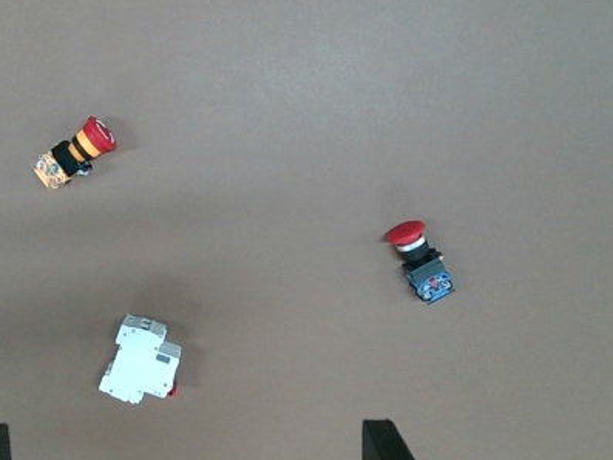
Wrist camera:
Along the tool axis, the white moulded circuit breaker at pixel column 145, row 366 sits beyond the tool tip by 41.2 cm.
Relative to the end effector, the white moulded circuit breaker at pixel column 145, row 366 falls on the left.
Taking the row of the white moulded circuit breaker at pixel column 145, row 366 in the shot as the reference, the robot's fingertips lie below it.
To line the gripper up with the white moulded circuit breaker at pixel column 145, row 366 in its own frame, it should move 6.4 cm left and 13.8 cm down.
